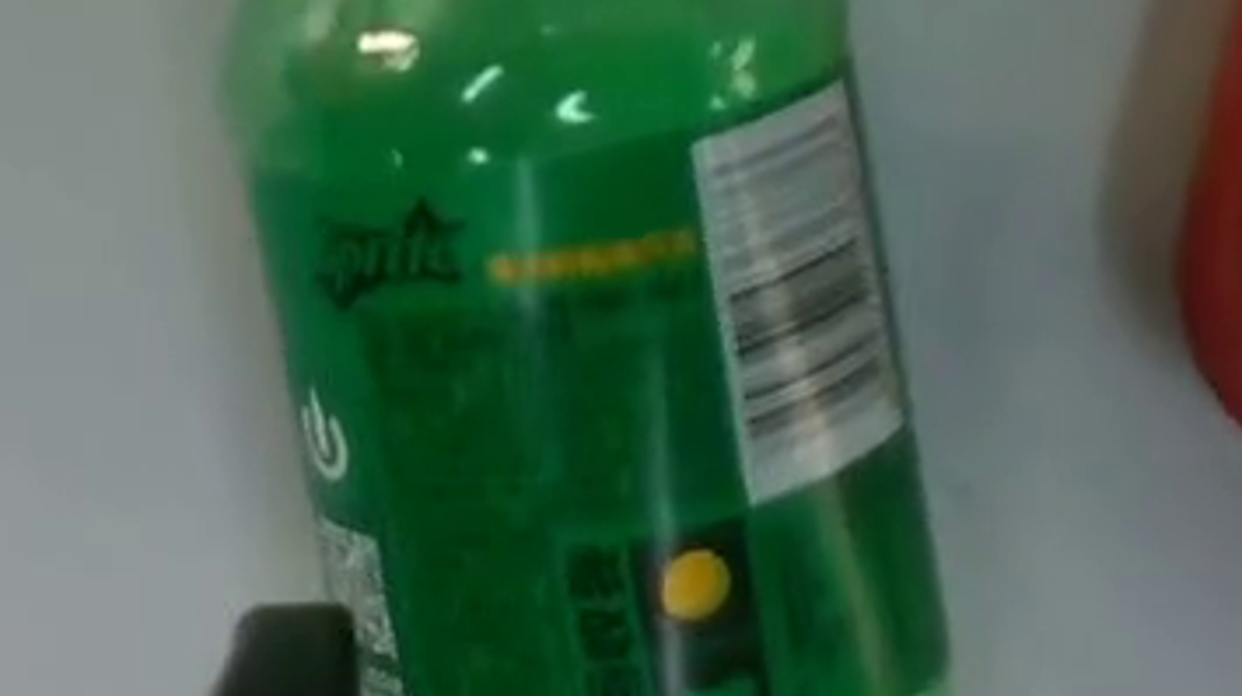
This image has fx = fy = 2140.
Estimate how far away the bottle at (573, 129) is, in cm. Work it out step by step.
True size ≈ 5.7 cm
Endpoints: (251, 180), (852, 85)
Apparent size = √((852 - 251)² + (180 - 85)²) = 608 px
Depth = focal length · true size / apparent size = 2140 · 5.7 / 608 = 20.1 cm
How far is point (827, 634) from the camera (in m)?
0.194
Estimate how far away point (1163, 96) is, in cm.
25.1
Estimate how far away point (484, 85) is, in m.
0.189
